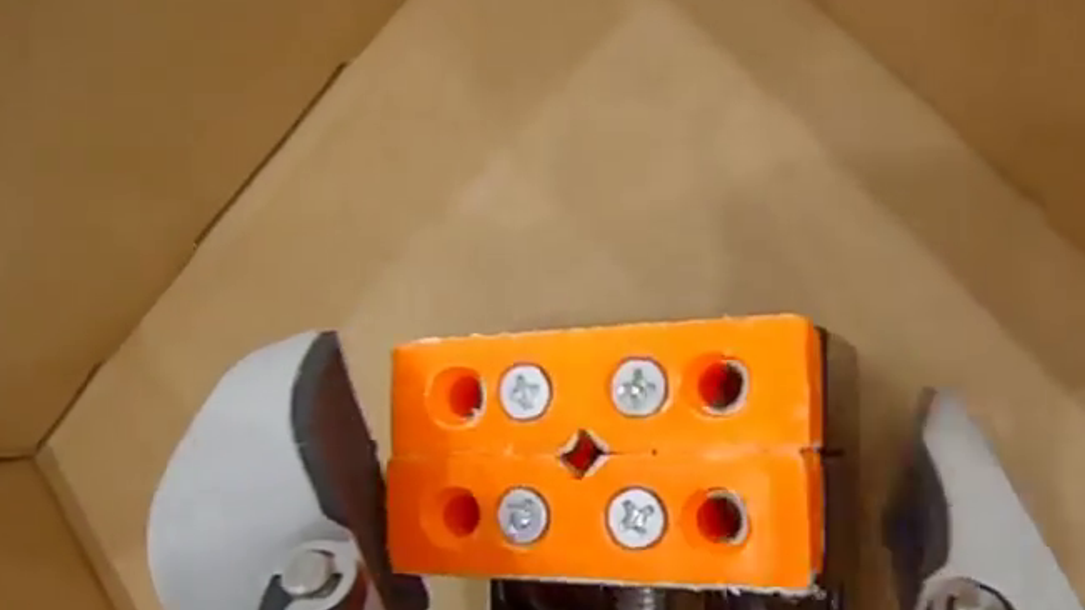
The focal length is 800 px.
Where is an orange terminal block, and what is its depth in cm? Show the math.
Location: (647, 457)
Opposite edges: (394, 454), (819, 454)
Size in the image = 819 - 394 = 425 px
Physical size ≈ 5.5 cm
Depth = focal length * physical size / size in the image = 800 * 5.5 / 425 = 10.4 cm
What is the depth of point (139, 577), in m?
0.182
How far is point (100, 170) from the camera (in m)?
0.145
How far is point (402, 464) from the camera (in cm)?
10.6
